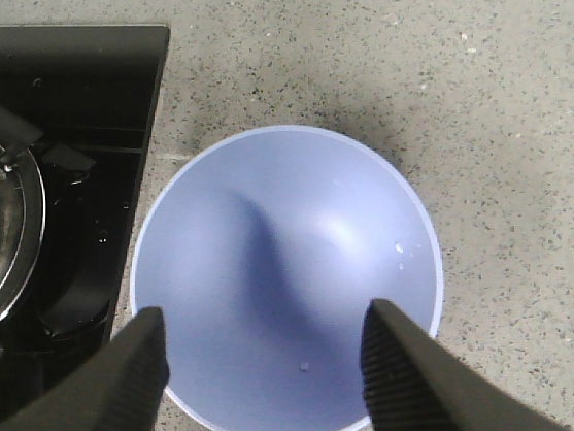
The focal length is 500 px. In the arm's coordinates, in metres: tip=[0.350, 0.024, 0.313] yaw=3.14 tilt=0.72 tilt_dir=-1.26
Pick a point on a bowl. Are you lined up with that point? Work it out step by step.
Bowl: at (288, 226)
Where the gripper would land if lowered straight down: (350, 352)
Gap right in the image ≈ -0.031 m
Gap up in the image ≈ 0.073 m
Image right, in the arm's axes = (cos(yaw), sin(yaw)) = (cos(3.14), sin(3.14)) = (-1.000, 0.002)
Image up, in the arm's axes = (-sin(yaw), cos(yaw)) = (-0.002, -1.000)
Move = gap right × image right + gap up × image up = -0.031 × (-1.000, 0.002) + 0.073 × (-0.002, -1.000) = (0.031, -0.073) m
Goal = tip + move = (0.350, 0.024) + (0.031, -0.073) = (0.381, -0.049) m
Distance to move = √(0.031² + (-0.073)²) = 0.079 m
Lined up (within 0.02 m)? 0.079 ≥ 0.02, so no
